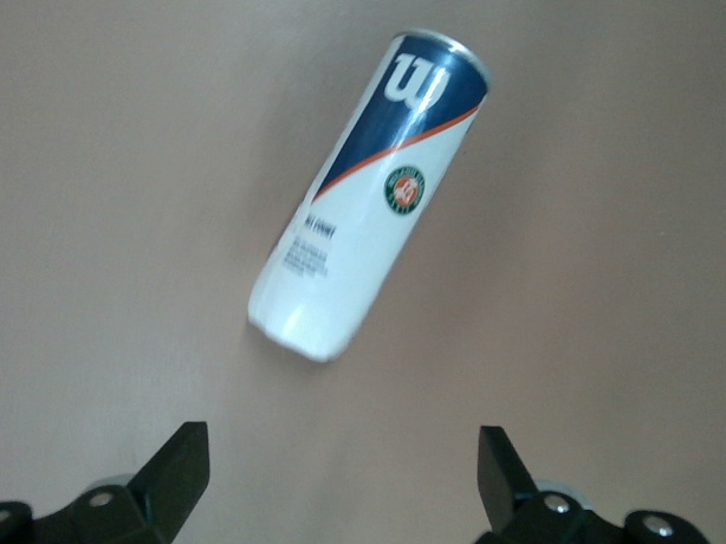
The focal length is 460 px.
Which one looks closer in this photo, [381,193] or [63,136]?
[381,193]

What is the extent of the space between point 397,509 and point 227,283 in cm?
23.6

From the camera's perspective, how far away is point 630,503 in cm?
43.8

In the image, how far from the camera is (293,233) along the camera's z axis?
11.28 inches

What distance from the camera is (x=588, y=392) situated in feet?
1.355

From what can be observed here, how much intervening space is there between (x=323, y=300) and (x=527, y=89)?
0.245m

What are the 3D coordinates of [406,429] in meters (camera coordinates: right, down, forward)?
(0.036, 0.131, 0.377)

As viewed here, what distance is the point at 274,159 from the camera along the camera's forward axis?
0.331m

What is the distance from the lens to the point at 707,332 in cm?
43.7

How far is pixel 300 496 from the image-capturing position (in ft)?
1.191

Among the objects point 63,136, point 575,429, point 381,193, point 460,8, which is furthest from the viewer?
point 575,429

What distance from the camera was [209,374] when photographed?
0.337 metres

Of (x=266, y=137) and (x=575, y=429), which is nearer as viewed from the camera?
(x=266, y=137)

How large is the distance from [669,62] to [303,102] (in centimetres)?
32.4

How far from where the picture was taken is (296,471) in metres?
0.360

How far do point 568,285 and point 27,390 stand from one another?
421mm

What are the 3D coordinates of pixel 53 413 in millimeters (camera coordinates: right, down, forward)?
(-214, 98, 317)

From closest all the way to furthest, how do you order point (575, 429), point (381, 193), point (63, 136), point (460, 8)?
point (381, 193) → point (63, 136) → point (460, 8) → point (575, 429)

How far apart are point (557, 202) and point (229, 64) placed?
0.279 meters

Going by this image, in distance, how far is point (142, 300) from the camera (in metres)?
0.322

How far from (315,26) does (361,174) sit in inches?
5.17

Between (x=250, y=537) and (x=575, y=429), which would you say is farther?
(x=575, y=429)

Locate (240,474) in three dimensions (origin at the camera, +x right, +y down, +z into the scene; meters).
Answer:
(-0.094, 0.156, 0.350)
